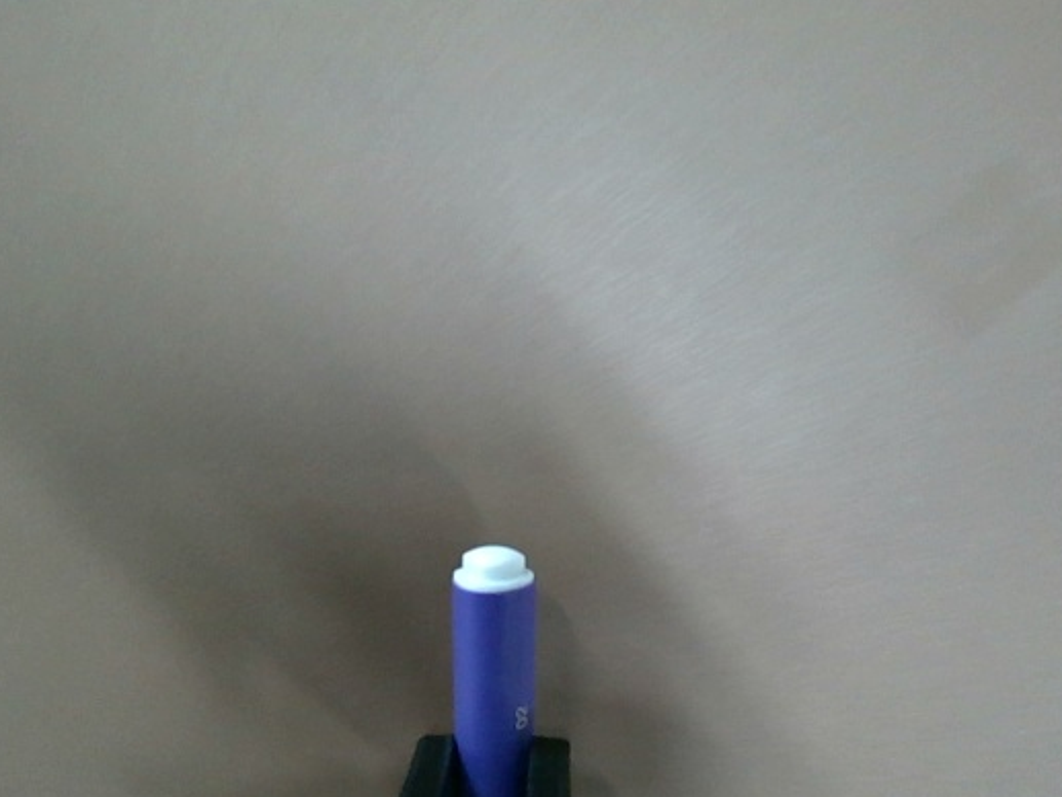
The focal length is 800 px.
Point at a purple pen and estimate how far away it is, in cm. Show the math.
Pixel: (489, 582)
Opposite edges: (461, 758), (526, 758)
Size in the image = 526 − 461 = 65 px
Actual size ≈ 1.2 cm
Distance from the camera = focal length × actual size / size in the image = 800 × 1.2 / 65 = 14.8 cm
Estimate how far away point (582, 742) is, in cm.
16.7
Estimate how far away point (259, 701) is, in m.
0.17
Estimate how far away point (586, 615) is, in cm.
16.3
